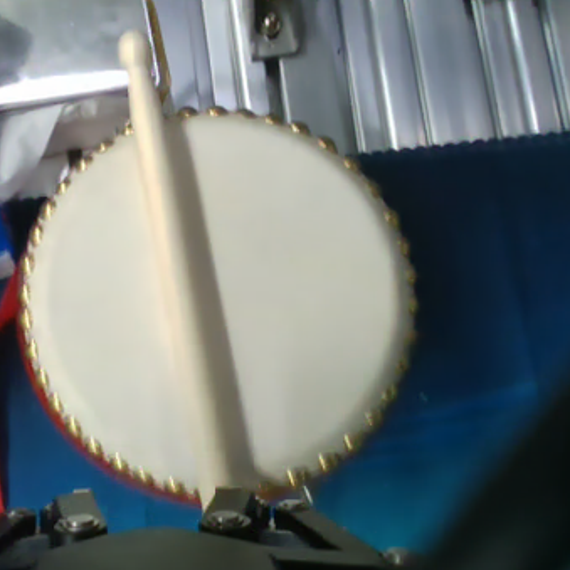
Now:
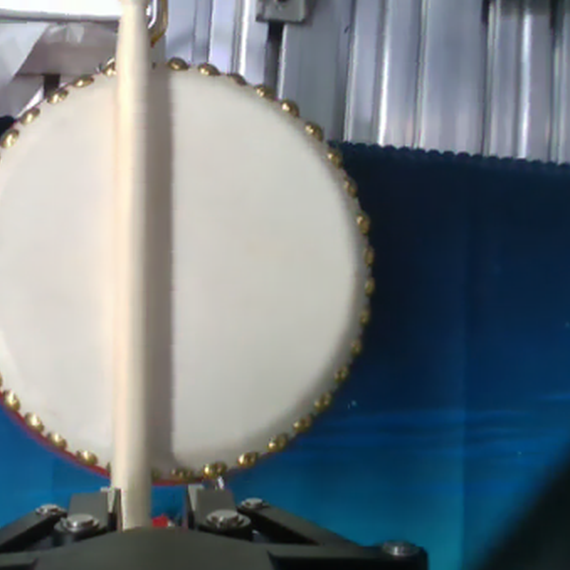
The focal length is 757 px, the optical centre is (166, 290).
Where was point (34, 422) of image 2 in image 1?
[119, 465]
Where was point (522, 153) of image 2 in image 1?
[534, 129]
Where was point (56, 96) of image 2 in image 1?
[83, 164]
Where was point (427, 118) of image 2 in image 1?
[435, 115]
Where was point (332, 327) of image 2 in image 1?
[383, 321]
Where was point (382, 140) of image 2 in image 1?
[396, 144]
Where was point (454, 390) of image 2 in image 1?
[522, 369]
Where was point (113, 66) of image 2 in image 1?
[129, 125]
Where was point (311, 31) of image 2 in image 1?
[306, 58]
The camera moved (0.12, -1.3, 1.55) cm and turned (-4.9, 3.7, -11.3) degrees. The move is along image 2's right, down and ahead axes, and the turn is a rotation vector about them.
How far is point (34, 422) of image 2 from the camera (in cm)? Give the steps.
In image 1: (119, 465)
Lens distortion: small
With the camera's turn undone = (119, 465) rotated by (4.9, -3.7, 11.3) degrees = (44, 382)
Shift in y = 382 - 422 = -40 px
Pixels from centre = 382 - 290 = 92 px
Depth = (focal length * move down - pixels from centre * move ahead) / shift = (757 * (-1.3) - 92 * 1.55) / (-40) = (-984.1 - 142.6) / (-40) = -1126.7 / (-40) = 28.2 cm
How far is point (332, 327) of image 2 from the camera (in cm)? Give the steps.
In image 1: (383, 321)
Lens distortion: small
With the camera's turn undone = (383, 321) rotated by (4.9, -3.7, 11.3) degrees = (327, 293)
Shift in y = 293 - 327 = -34 px
Pixels from centre = 293 - 290 = 3 px
Depth = (focal length * move down - pixels from centre * move ahead) / shift = (757 * (-1.3) - 3 * 1.55) / (-34) = (-984.1 - 4.65) / (-34) = -988.75 / (-34) = 29.1 cm
